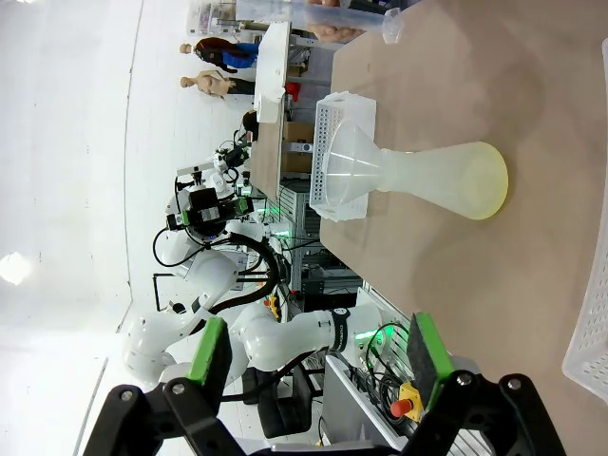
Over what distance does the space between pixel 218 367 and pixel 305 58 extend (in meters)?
4.758

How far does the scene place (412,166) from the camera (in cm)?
35.9

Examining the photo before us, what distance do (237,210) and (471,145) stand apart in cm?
37.9

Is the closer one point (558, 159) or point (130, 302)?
point (558, 159)

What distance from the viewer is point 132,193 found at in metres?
4.407

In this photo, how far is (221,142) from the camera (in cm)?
491.1

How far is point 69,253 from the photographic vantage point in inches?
162.82

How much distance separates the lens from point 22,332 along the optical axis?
3318mm

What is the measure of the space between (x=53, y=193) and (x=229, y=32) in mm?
3414

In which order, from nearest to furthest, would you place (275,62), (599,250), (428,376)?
(428,376)
(599,250)
(275,62)

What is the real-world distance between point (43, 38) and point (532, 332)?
19.317 ft

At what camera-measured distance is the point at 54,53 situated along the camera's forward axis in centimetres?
348.7

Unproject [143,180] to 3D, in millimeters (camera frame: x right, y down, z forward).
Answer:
(-2291, -735, 4448)

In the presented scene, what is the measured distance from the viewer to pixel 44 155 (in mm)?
3743

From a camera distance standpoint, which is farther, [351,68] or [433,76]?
[351,68]

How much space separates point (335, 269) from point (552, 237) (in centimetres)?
214.8

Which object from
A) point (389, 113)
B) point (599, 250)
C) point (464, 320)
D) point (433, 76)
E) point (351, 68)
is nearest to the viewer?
point (599, 250)

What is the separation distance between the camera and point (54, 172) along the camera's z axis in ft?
12.648

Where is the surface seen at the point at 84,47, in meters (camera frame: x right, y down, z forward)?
(-3.183, -2.667, 3.664)

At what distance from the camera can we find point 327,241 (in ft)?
3.353

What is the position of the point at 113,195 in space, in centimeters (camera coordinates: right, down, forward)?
(-270.6, -53.0, 428.8)

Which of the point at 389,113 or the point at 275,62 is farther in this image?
the point at 275,62

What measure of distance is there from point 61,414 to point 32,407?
34.9 centimetres
